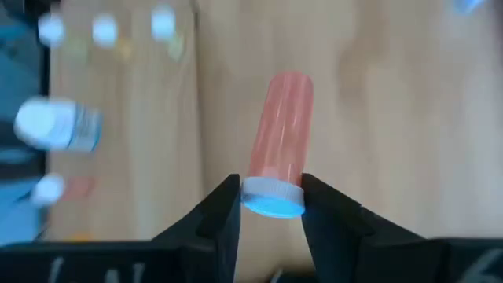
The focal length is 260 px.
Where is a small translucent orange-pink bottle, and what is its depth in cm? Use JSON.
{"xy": [273, 192], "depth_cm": 9.2}
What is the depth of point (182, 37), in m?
0.353
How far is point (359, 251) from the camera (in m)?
0.063
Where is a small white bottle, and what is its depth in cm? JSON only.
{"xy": [56, 125], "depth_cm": 25.5}
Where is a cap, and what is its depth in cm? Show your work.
Pixel: (48, 192)
Edges: (38, 181), (58, 199)
Size in pixels = √((58 - 38)² + (199 - 181)²) = 27 px
Actual size ≈ 2.8 cm
Depth = focal length · actual size / size in pixels = 260 · 2.8 / 27 = 27.0 cm
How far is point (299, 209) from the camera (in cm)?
9.5
